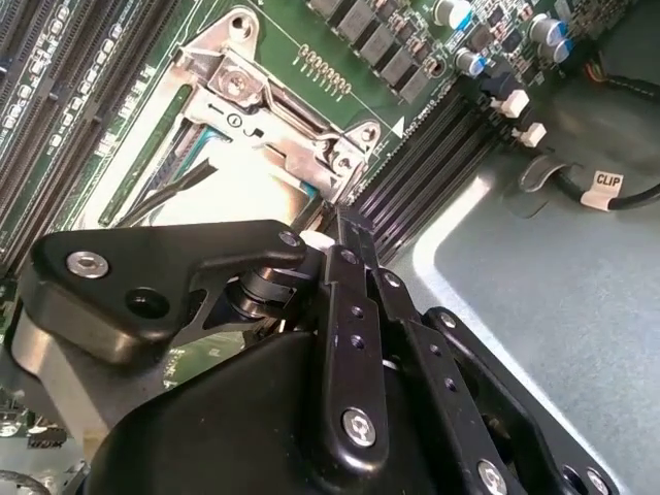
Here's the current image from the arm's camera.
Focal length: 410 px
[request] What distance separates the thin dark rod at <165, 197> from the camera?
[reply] 12.5 cm
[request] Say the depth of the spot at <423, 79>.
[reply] 13.4 cm
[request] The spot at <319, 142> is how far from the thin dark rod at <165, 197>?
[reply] 5.2 cm
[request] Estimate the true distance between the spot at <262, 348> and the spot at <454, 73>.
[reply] 11.9 cm
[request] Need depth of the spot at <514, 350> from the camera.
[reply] 15.4 cm
